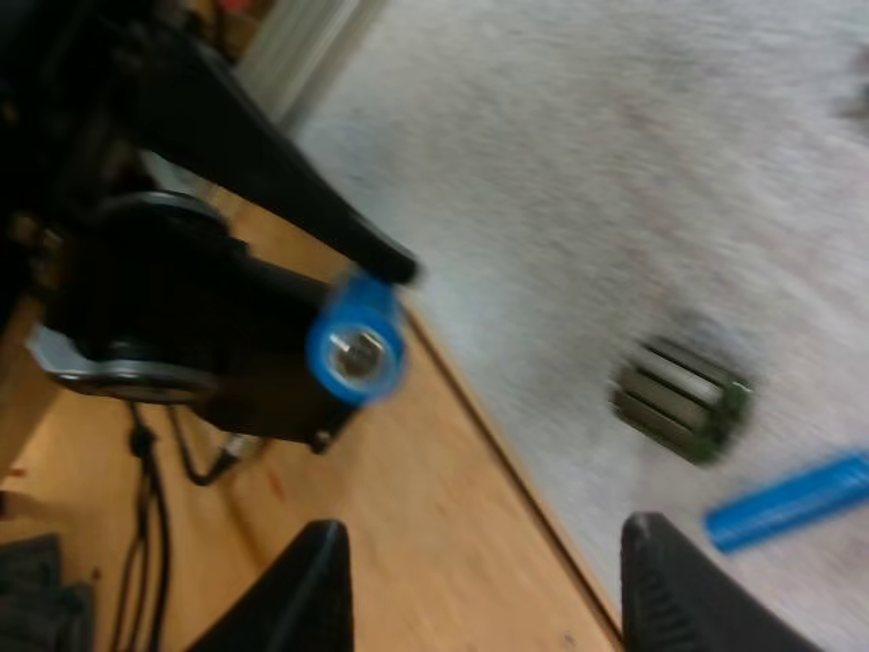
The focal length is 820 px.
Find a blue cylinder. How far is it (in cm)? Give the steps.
Location: (812, 495)
Edge pixels: (783, 481), (801, 526)
Apparent span = √((801 - 783)² + (526 - 481)²) = 48 px
Actual span ≈ 1.7 cm
Distance from the camera = focal length × actual span / apparent span = 820 × 1.7 / 48 = 29.0 cm
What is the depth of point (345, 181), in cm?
53.8
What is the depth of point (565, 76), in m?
0.436
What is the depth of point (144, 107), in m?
0.175
